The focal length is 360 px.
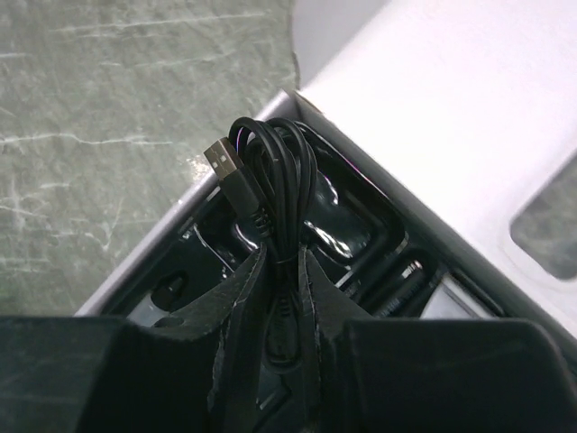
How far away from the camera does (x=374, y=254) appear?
9.46 inches

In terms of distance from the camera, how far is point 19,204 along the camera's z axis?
0.307 metres

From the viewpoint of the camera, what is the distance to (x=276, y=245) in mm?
149

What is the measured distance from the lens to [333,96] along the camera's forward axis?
21.3 centimetres

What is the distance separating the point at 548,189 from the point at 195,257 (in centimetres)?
24.9

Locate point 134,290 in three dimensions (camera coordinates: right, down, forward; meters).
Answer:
(-0.104, 0.049, 0.229)

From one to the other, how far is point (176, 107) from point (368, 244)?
19.1cm

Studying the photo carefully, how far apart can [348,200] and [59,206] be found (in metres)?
0.245

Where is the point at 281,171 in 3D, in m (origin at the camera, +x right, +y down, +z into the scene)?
(-0.006, -0.018, 0.148)

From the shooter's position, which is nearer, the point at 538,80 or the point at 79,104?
the point at 538,80

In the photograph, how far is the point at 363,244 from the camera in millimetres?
252

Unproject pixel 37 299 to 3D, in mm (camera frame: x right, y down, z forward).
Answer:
(-218, 71, 297)

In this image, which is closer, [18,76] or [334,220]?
[334,220]

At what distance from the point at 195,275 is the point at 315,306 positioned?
154 millimetres

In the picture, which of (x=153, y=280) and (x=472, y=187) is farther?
(x=153, y=280)

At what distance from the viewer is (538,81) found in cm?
20.2

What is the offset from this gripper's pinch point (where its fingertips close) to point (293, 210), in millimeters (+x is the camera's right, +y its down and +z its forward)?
(4, -20, 0)

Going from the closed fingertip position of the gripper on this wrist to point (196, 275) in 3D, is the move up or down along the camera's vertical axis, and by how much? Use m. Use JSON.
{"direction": "down", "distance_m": 0.020}

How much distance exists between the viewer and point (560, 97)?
0.199 meters

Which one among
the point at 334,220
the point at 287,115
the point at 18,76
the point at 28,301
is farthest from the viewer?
the point at 18,76

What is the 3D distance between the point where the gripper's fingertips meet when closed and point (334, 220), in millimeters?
112

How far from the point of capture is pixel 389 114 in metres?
0.209

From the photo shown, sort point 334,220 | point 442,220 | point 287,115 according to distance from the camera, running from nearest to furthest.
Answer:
point 442,220 → point 287,115 → point 334,220

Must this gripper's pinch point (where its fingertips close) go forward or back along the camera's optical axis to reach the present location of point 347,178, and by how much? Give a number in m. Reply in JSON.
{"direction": "forward", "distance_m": 0.080}

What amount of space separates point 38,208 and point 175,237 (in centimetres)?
16.7

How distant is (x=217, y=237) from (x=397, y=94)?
14.5 centimetres

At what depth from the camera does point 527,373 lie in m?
0.031
